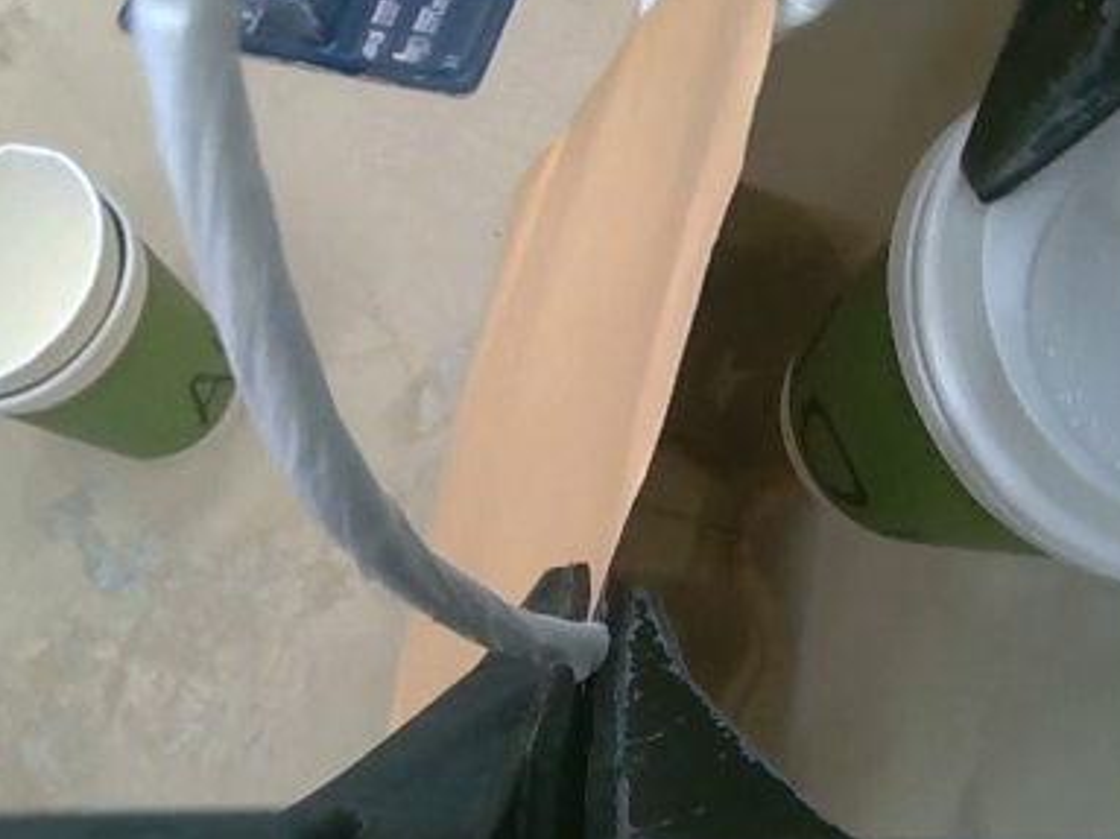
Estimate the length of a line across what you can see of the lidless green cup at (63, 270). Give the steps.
Physical span ≈ 8.2 cm
Edge pixels: (21, 419), (89, 183)
Span in pixels = √((89 - 21)² + (419 - 183)²) = 246 px
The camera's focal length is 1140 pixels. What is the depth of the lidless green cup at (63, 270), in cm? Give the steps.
Distance from the camera = focal length × physical span / span in pixels = 1140 × 8.2 / 246 = 38.0 cm
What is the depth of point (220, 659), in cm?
44.4
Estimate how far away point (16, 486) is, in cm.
48.3
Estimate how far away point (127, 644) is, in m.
0.45
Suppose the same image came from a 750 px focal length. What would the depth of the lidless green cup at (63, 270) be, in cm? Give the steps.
Distance from the camera = focal length × physical span / span in pixels = 750 × 8.2 / 246 = 25.0 cm
